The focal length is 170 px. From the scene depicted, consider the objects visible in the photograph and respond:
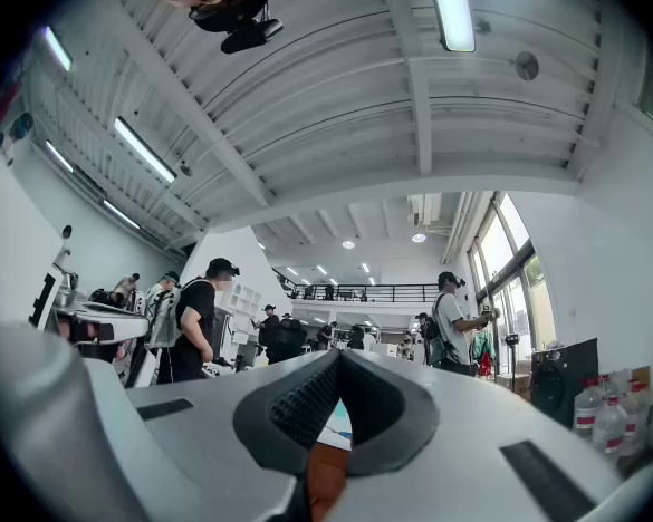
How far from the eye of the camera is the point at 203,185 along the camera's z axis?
2.32 m

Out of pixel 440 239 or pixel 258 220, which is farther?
pixel 440 239

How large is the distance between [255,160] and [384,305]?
6424 mm

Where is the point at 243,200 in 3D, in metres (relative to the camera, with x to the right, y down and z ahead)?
(-1.337, -0.979, 2.537)

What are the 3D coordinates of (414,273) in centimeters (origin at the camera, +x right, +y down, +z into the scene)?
(381.3, 54.8, 674.7)

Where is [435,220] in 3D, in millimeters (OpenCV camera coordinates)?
(4132, -1586, 5610)

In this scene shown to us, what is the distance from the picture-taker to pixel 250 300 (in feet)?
14.92

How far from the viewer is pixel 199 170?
2057 mm

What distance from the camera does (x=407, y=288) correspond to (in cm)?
662.3

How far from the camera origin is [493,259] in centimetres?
354.6

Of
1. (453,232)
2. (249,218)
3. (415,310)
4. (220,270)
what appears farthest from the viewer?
(415,310)

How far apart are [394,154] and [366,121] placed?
0.46 m

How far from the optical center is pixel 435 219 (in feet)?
17.55

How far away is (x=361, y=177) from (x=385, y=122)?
642mm

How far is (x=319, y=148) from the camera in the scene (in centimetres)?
165.0

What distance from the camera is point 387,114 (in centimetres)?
119.4

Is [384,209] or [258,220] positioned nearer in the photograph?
[258,220]

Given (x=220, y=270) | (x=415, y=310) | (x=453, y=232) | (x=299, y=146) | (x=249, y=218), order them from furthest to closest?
(x=415, y=310) > (x=453, y=232) > (x=249, y=218) > (x=299, y=146) > (x=220, y=270)

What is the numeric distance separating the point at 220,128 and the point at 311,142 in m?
1.09

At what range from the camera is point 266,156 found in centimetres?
182.8

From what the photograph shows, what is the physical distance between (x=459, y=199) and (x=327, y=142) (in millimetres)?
5289

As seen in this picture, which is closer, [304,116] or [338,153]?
[304,116]

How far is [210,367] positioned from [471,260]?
7.59 meters
